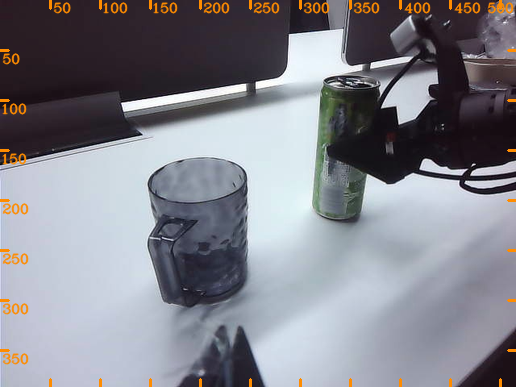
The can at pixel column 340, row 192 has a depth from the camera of thirty-eight centimetres.
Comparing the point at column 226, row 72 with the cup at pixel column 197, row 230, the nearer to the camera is the cup at pixel column 197, row 230.
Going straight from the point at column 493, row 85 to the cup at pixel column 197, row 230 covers eighty-three centimetres.
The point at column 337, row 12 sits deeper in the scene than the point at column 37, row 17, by fifty centimetres.
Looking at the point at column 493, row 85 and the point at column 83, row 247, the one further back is the point at column 493, row 85.
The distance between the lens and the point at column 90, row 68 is sixty-three centimetres.
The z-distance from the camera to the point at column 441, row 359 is twenty-five centimetres.
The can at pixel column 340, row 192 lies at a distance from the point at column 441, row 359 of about eighteen centimetres.
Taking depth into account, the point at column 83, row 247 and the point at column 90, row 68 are forty centimetres apart.
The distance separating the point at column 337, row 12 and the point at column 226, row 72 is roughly forty-eight centimetres.
